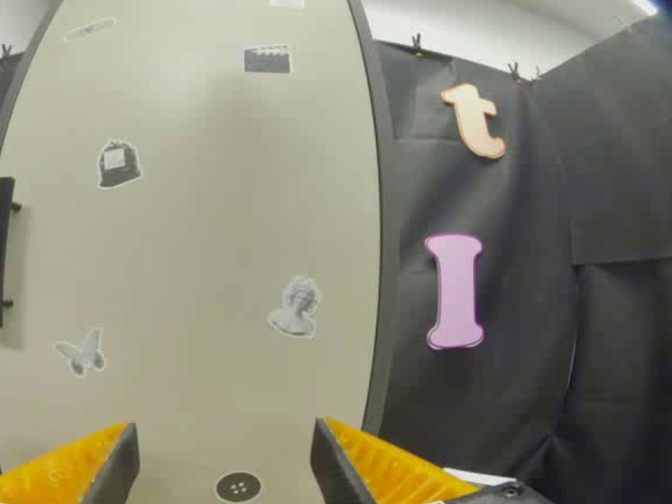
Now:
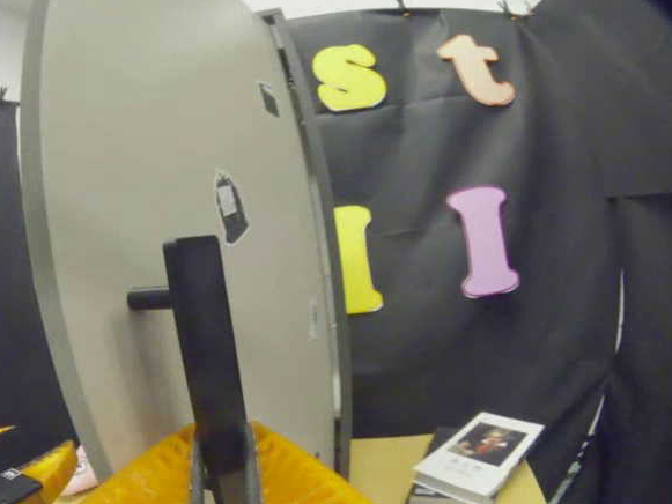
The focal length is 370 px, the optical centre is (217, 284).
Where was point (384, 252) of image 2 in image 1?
hidden
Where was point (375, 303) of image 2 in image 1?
hidden
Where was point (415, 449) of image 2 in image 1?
hidden
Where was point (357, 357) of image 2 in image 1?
hidden
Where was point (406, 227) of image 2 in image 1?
hidden
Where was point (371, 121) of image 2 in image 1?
hidden
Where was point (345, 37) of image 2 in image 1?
hidden
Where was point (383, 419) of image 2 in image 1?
hidden
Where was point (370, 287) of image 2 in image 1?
hidden
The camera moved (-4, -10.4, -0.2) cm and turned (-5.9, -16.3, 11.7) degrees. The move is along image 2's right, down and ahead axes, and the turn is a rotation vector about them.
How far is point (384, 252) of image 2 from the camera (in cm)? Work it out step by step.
Same point in image 1: hidden, so can't triangulate
Estimated depth ≈ 80.8 cm
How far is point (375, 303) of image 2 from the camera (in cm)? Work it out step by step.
Same point in image 1: hidden, so can't triangulate
Estimated depth ≈ 81.7 cm
